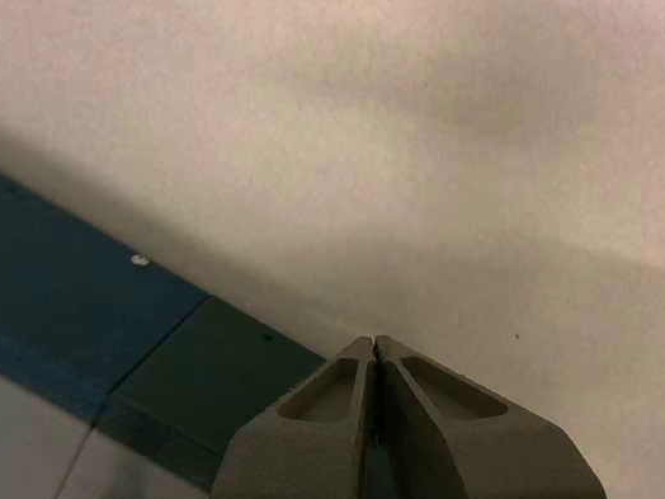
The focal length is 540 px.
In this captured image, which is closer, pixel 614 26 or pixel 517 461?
pixel 517 461

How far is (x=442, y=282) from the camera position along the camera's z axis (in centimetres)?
19.9

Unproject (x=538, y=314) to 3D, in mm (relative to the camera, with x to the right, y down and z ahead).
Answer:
(77, 24, 199)

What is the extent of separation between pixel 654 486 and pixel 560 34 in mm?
178

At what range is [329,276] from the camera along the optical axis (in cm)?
20.3

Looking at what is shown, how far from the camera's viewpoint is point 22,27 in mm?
193

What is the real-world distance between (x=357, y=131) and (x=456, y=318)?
0.078m

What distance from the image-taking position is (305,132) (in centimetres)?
19.2

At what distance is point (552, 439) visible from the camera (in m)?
0.078

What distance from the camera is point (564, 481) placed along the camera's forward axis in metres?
0.070

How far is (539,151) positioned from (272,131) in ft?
0.308

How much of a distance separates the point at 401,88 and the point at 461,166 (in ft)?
0.113

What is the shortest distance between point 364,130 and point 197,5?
0.233 feet

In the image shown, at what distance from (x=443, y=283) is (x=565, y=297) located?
45mm

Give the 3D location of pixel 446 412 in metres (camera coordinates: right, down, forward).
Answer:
(0.020, 0.028, 0.093)

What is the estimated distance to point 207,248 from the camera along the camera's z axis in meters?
0.204

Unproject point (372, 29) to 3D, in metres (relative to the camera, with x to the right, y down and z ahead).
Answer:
(0.014, -0.074, 0.183)

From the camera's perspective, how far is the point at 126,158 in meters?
0.199

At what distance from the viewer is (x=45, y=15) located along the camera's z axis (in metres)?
0.191

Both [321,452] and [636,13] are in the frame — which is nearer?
[321,452]

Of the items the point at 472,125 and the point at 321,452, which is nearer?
the point at 321,452
